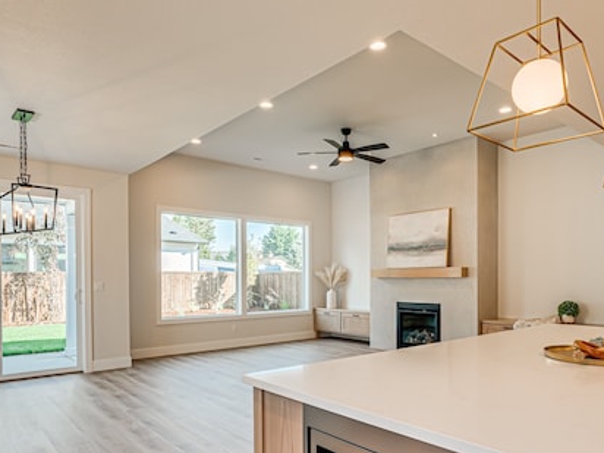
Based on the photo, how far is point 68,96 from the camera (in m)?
3.79

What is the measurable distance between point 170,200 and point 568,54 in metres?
5.63

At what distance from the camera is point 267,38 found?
2.88m

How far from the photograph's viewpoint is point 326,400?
48.3 inches

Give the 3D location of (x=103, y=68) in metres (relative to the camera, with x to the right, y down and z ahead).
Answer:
(-1.36, -1.08, 3.30)

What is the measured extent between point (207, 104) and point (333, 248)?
18.2ft

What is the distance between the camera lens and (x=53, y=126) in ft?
14.8

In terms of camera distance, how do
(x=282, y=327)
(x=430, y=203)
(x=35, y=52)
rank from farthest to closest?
(x=282, y=327) > (x=430, y=203) > (x=35, y=52)

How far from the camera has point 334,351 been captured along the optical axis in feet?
23.4

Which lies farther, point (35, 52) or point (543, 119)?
point (543, 119)

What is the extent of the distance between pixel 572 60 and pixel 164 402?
14.2 feet

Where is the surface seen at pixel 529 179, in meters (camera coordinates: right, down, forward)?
(3.10, -0.62, 6.26)

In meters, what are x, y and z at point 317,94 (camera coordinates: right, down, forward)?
(0.16, -1.30, 4.72)

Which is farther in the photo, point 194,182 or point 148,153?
point 194,182

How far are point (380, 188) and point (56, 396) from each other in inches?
207

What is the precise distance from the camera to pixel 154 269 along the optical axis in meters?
6.98

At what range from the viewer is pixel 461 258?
20.8ft

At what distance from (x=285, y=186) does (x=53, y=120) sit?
4649 mm

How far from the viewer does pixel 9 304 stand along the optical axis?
561 cm

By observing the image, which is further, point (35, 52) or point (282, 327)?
point (282, 327)

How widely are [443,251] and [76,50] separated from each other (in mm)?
5058

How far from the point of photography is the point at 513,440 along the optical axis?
90 cm

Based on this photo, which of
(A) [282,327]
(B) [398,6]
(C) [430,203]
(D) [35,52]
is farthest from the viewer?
(A) [282,327]
